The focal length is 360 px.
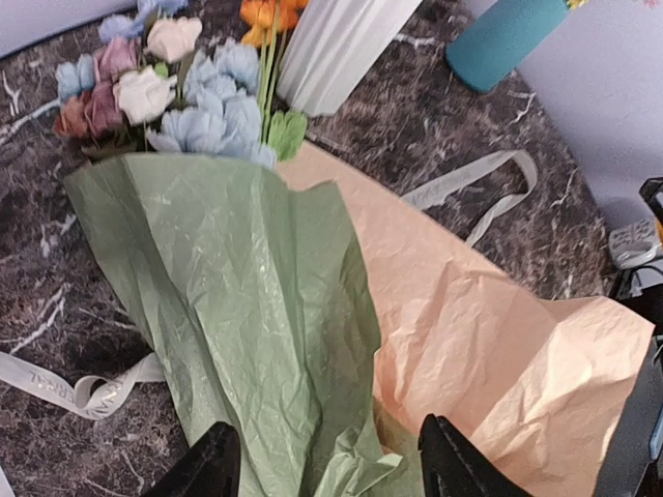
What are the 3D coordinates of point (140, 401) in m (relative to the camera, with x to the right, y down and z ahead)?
(-0.140, 0.116, 0.232)

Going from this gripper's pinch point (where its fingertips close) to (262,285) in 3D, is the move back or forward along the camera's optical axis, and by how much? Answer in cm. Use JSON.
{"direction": "forward", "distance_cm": 13.5}

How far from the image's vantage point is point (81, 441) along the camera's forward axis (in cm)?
20.4

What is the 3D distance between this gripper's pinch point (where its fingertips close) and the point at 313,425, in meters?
0.175

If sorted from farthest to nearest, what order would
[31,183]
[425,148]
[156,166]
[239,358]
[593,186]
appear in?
[593,186], [425,148], [31,183], [239,358], [156,166]

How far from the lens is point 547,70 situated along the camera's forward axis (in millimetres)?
589

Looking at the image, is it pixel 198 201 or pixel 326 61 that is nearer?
pixel 198 201

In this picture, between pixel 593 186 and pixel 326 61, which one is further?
pixel 593 186

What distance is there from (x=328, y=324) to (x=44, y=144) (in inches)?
12.17

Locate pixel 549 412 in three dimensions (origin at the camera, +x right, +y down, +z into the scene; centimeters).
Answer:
(20.7, 14.8, 25.4)

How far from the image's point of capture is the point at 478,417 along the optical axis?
25.5 centimetres

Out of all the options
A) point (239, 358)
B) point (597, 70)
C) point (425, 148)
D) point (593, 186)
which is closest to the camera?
point (239, 358)

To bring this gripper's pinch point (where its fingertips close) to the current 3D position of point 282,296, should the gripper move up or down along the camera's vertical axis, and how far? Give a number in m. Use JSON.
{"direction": "up", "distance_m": 0.022}

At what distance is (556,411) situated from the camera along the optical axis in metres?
0.254

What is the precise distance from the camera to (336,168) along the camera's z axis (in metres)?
0.349

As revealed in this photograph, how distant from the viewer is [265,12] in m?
0.287

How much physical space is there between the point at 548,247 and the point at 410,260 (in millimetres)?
282

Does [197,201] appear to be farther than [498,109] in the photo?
No

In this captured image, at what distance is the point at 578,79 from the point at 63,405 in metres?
0.937

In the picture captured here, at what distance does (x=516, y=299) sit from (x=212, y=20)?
451mm

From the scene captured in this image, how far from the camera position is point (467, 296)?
31.9cm

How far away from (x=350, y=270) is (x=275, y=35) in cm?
23.7

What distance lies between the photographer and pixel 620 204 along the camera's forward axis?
0.579m

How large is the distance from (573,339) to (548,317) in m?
0.032

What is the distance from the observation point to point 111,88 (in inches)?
8.73

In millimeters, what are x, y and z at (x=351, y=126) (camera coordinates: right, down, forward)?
(32, -136, 377)

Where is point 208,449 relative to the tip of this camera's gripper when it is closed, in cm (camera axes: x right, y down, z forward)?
(-2.9, -0.7, -2.1)
